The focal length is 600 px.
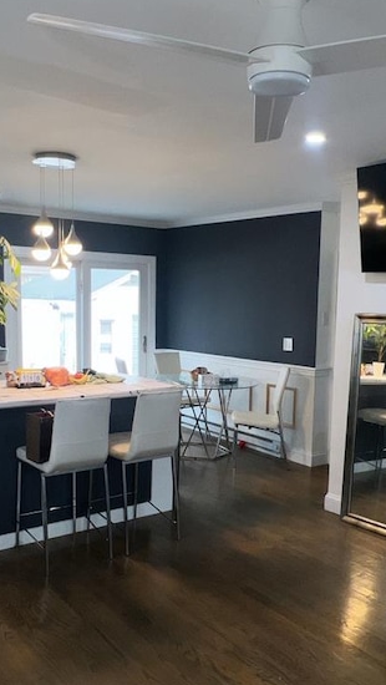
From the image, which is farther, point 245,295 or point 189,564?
point 245,295

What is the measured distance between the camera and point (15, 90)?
2911mm

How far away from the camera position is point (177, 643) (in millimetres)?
2866

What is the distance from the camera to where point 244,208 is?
22.3ft

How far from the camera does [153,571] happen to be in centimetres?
365

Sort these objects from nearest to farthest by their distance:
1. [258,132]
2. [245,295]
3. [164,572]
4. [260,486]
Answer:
1. [258,132]
2. [164,572]
3. [260,486]
4. [245,295]

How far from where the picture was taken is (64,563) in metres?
3.70

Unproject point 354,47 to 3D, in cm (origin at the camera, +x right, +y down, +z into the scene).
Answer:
(45, -82, 175)

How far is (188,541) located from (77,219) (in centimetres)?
459

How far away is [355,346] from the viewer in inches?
184

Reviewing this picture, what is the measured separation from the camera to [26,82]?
9.17ft

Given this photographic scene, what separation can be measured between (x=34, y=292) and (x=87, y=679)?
5.27 meters

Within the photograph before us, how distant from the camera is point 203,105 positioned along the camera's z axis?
3.06 m

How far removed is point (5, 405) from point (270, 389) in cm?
358

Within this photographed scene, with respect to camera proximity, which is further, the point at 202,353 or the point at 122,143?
the point at 202,353

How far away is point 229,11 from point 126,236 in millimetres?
5916

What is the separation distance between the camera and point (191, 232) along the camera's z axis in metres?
7.90

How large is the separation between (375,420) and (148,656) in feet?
8.42

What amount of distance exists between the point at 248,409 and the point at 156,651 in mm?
4342

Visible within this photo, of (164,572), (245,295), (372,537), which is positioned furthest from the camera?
(245,295)

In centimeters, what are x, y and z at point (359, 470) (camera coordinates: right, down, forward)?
(128, 100, 462)

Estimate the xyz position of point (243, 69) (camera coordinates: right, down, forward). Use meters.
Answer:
(0.20, -1.10, 2.52)

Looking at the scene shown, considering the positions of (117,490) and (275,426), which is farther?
(275,426)
